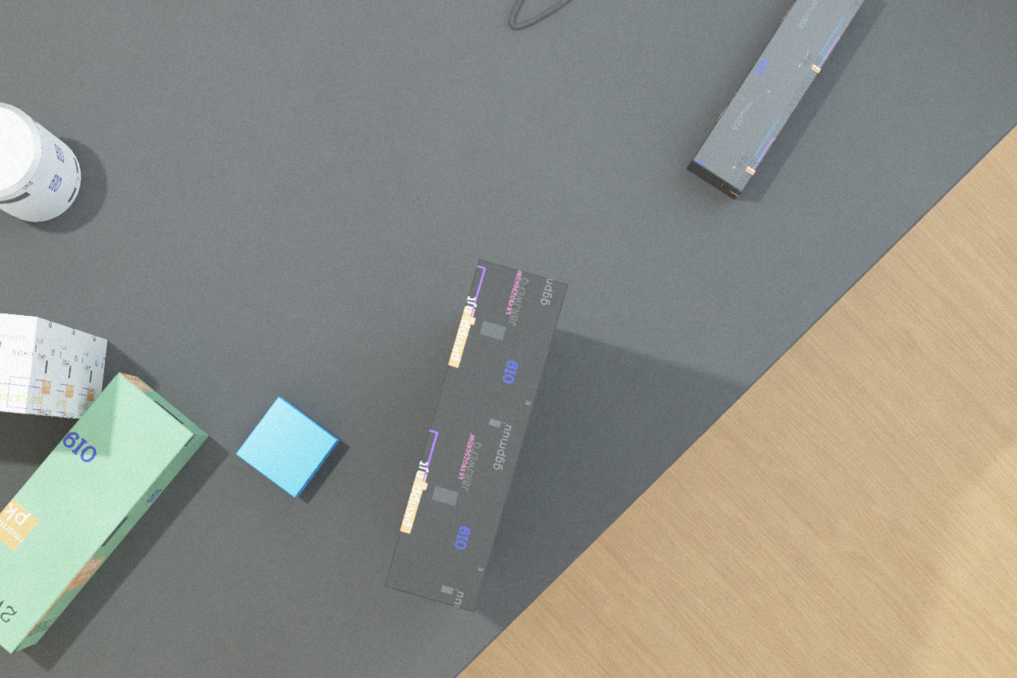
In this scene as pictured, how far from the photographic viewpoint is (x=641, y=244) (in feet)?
4.123

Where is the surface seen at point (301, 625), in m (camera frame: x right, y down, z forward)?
(-0.152, 0.212, 1.231)

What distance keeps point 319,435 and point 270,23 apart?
0.315 meters

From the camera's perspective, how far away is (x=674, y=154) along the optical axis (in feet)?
4.141

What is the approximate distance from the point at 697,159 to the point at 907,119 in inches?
6.81

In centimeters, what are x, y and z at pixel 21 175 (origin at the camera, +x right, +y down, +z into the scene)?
(-32.9, -11.0, 112.9)

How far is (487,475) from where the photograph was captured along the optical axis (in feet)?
3.109

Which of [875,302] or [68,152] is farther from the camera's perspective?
[875,302]

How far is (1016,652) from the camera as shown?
6.190 ft

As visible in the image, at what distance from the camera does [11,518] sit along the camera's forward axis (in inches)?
45.84

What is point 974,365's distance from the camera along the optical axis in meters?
1.909

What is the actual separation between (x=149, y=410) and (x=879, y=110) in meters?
0.585

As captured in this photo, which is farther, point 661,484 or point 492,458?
point 661,484

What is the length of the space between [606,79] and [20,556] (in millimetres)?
550

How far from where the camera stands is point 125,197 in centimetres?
125.2

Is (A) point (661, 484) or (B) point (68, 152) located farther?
(A) point (661, 484)

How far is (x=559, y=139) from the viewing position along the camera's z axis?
4.138ft

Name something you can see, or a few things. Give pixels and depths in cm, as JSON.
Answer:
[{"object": "block", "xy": [288, 447], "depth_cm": 121.4}]
